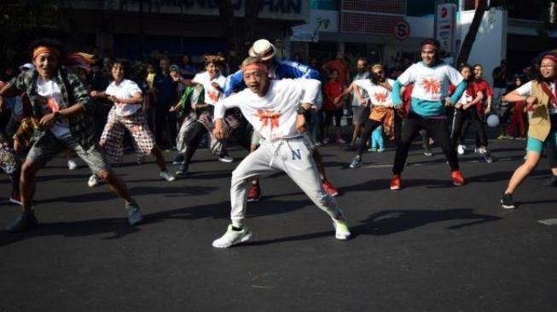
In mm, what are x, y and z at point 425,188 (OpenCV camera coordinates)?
(1865, 418, 8469)

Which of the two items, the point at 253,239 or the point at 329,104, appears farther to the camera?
the point at 329,104

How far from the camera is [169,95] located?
42.8ft

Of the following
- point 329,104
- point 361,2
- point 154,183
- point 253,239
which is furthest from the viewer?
point 361,2

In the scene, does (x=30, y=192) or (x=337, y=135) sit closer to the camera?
(x=30, y=192)

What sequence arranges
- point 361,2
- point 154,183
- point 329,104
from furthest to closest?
point 361,2 → point 329,104 → point 154,183

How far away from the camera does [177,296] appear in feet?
14.1

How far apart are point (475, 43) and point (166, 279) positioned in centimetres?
2869

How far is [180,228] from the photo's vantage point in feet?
20.6

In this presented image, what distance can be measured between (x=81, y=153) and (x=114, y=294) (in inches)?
85.9

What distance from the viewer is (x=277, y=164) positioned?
564cm

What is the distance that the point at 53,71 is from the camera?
235 inches

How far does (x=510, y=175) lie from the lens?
32.1 feet

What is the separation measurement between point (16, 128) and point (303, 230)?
593 centimetres

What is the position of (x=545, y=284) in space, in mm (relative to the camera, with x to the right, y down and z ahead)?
(1819, 875, 4539)

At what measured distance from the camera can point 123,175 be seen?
9.69m

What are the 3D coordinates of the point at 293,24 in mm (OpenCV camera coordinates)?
(518, -4445, 22469)

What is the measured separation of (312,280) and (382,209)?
2.68 meters

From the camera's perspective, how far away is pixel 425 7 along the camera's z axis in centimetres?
3053

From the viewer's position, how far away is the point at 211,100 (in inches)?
380

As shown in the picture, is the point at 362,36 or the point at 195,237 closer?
the point at 195,237

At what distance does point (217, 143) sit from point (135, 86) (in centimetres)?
155

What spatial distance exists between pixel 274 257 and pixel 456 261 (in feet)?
4.61
